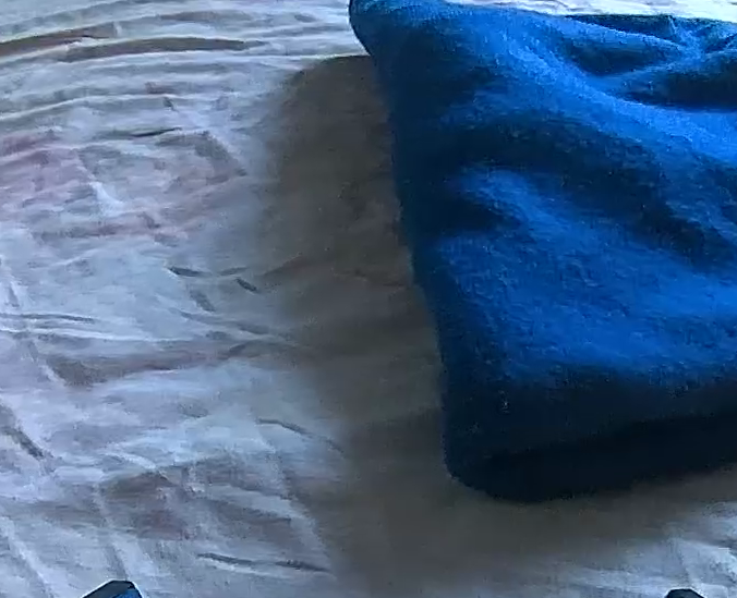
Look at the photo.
Need to know if the spot at pixel (566, 22) is further from the camera than the spot at pixel (251, 389). (Y/N) -> Y
I'm trying to figure out if the spot at pixel (294, 1) or the spot at pixel (495, 242) is closer to the camera. Which? -> the spot at pixel (495, 242)
Distance of the spot at pixel (526, 510) from the lens? Round it. -> ~6 in
Is the spot at pixel (558, 126) less than 10 in away from where the picture was taken? (Y/N) -> Y
Is the spot at pixel (521, 556) at less than 10 in from the camera? (Y/N) -> Y
